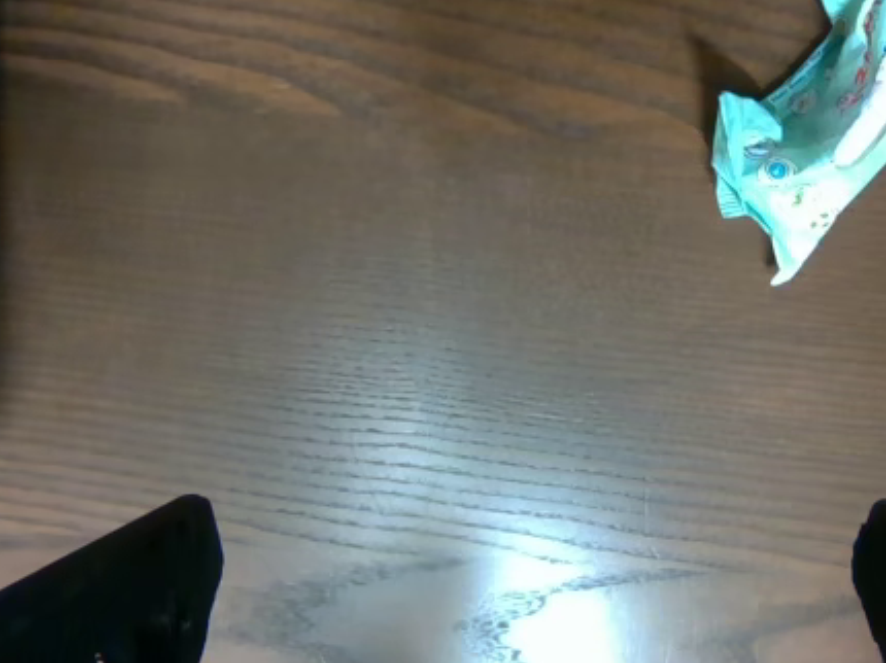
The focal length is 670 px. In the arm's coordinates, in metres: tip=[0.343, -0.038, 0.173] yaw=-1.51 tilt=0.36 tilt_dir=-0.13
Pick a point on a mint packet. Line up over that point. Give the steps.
Mint packet: pixel (804, 145)
Spot straight below the gripper: (500, 335)
Error right in the picture ≈ 0.107 m
Error up in the picture ≈ 0.075 m
Picture right, in the arm's axes = (cos(yaw), sin(yaw)) = (cos(-1.51), sin(-1.51)) = (0.061, -0.998)
Picture up, in the arm's axes = (-sin(yaw), cos(yaw)) = (0.998, 0.061)
Move = error right * picture right + error up * picture up = 0.107 * (0.061, -0.998) + 0.075 * (0.998, 0.061) = (0.081, -0.102) m
Goal = tip + move = (0.343, -0.038) + (0.081, -0.102) = (0.424, -0.140) m
Length of the move = sqrt(0.081^2 + (-0.102)^2) = 0.130 m
Lined up before moving (within 0.02 m)? 0.130 >= 0.02, so no
